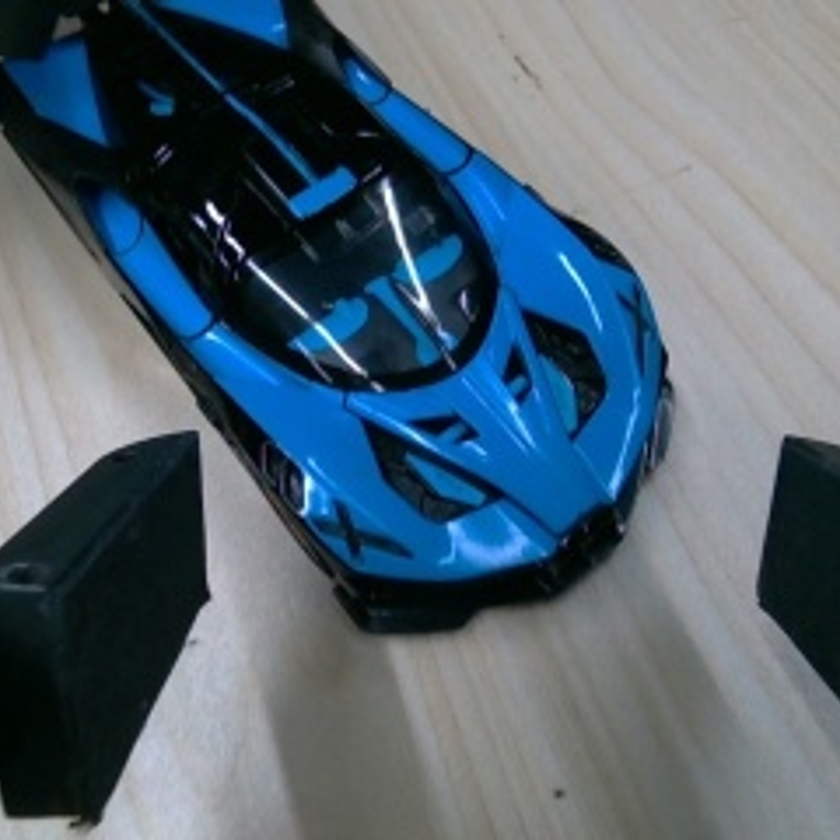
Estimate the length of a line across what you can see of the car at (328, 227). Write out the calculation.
Physical size ≈ 6.2 cm
Endpoints: (163, 348), (458, 134)
Apparent size = √((458 − 163)² + (348 − 134)²) = 364 px
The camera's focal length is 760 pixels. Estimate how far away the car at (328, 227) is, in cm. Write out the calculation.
Distance from the camera = focal length × physical size / apparent size = 760 × 6.2 / 364 = 12.9 cm
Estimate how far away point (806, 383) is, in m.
0.14
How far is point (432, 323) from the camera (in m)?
0.12
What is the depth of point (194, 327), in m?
0.12
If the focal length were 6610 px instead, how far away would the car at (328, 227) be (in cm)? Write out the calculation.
Distance from the camera = focal length × physical size / apparent size = 6610 × 6.2 / 364 = 112.6 cm
